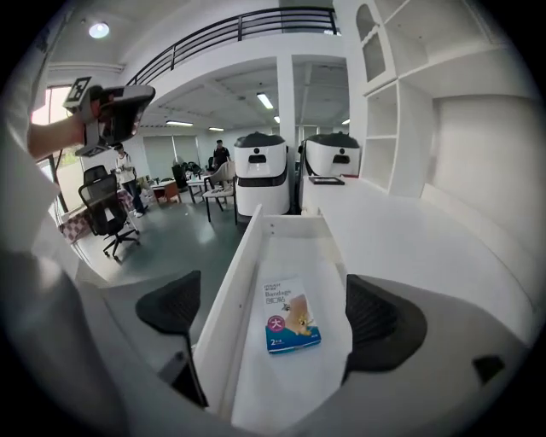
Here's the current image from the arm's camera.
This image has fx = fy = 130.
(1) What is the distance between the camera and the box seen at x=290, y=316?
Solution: The camera is 192 mm from the box seen at x=290, y=316.
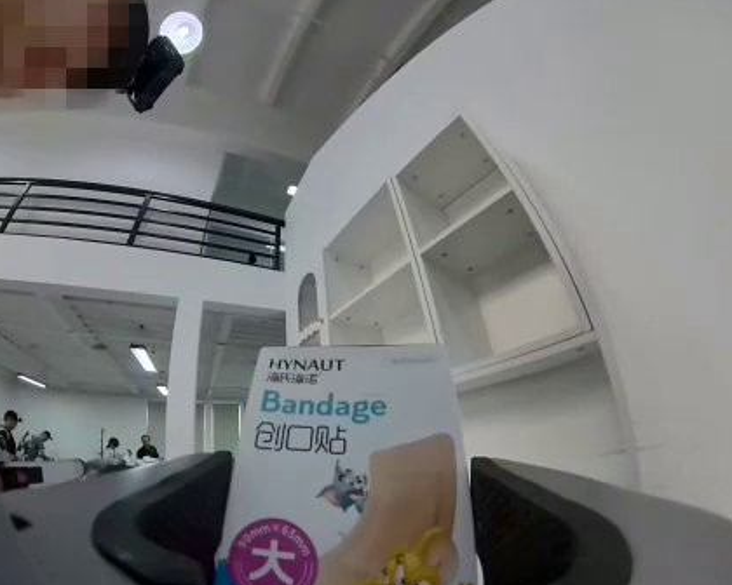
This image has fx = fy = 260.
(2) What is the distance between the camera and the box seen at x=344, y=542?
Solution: The camera is 56 mm from the box seen at x=344, y=542.
